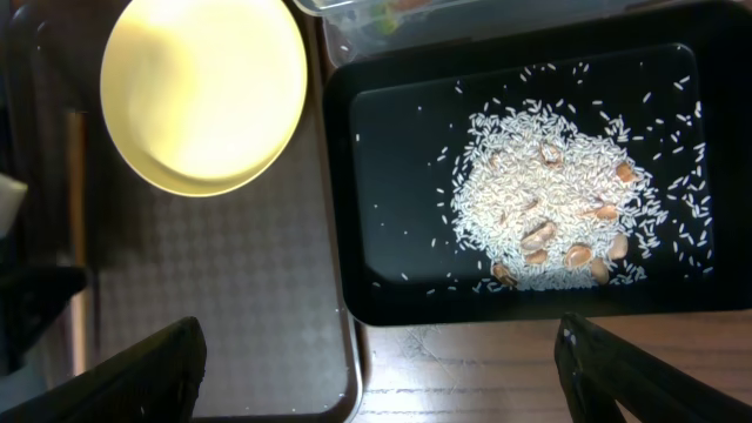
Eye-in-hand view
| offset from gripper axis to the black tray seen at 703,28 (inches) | 8.3 to the right / 3.0 up |
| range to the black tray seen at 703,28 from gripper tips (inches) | 11.8 |
